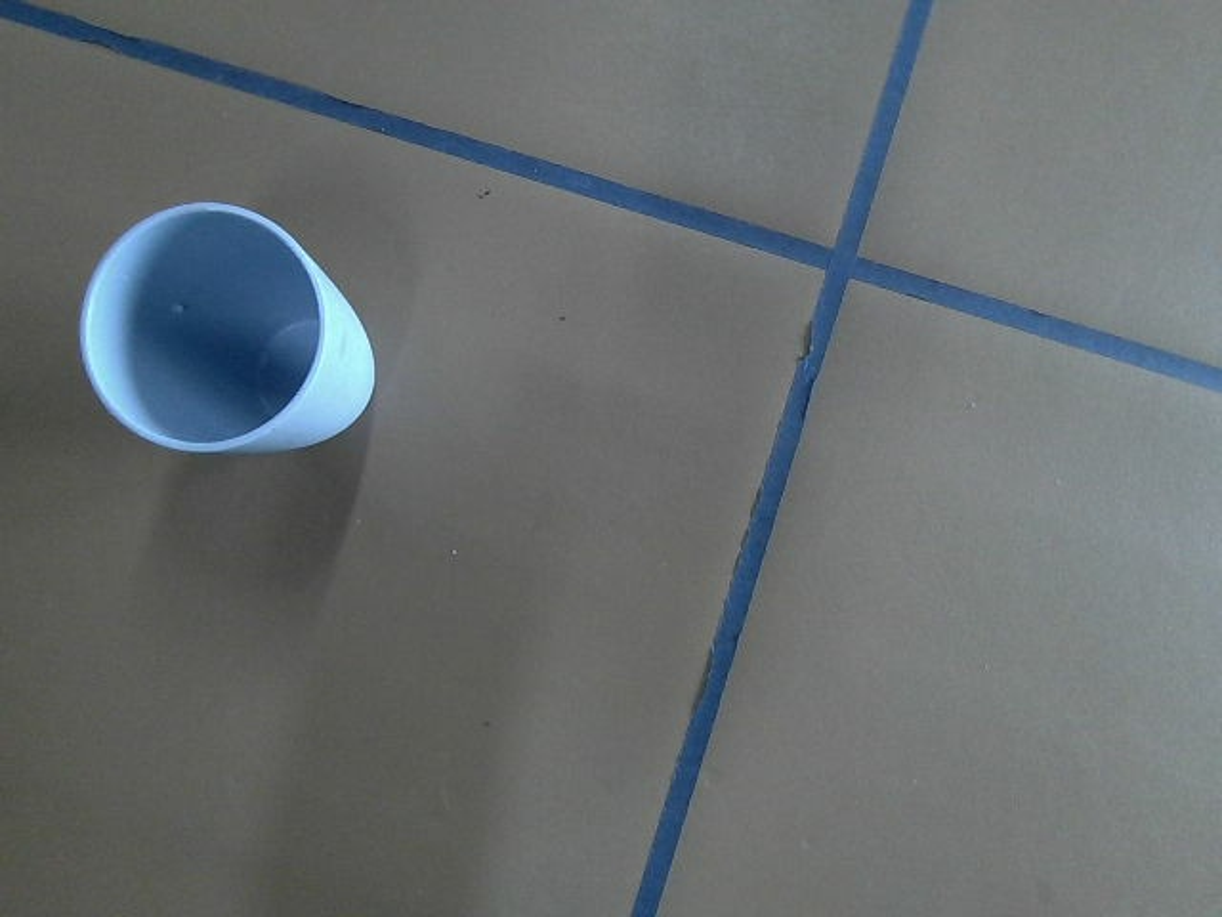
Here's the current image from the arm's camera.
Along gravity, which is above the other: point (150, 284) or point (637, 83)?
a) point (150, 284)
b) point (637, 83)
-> a) point (150, 284)
